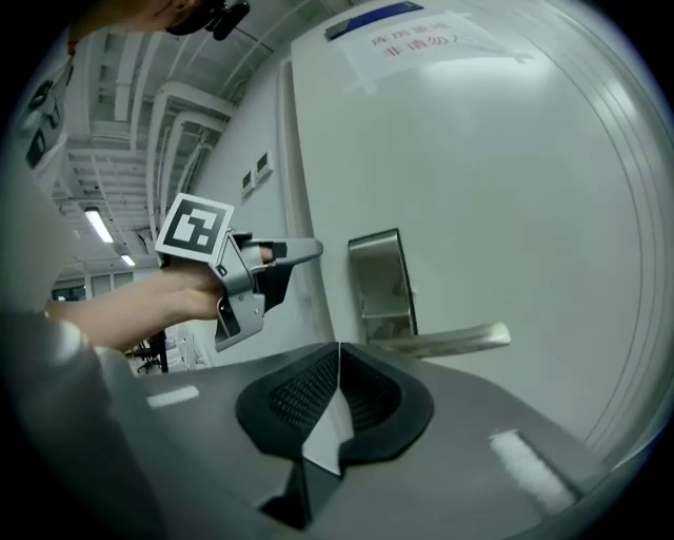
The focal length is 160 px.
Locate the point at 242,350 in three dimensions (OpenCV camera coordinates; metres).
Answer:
(-0.419, 0.355, 0.578)

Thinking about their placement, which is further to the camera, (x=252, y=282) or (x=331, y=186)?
(x=331, y=186)

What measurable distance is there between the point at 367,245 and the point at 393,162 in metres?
0.118

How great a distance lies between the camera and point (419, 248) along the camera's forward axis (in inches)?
7.10

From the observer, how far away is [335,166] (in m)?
0.226

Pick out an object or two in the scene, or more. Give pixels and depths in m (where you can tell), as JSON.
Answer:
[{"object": "handle", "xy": [453, 341]}, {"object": "lock plate", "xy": [376, 281], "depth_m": 0.203}]

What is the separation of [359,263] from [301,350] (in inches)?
5.62

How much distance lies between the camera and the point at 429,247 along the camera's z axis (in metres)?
0.174

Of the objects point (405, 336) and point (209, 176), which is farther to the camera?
point (209, 176)

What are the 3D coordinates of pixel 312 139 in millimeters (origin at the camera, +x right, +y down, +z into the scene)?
(-51, -236, 243)

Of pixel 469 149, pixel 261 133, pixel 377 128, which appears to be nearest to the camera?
pixel 469 149

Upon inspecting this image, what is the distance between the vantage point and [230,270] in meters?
0.144

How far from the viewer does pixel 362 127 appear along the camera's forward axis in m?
0.197

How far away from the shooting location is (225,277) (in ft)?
0.461

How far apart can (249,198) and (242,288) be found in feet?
1.585

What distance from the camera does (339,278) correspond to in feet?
0.778

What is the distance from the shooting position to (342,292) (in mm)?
236

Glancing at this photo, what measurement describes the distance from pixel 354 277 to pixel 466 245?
0.147 m
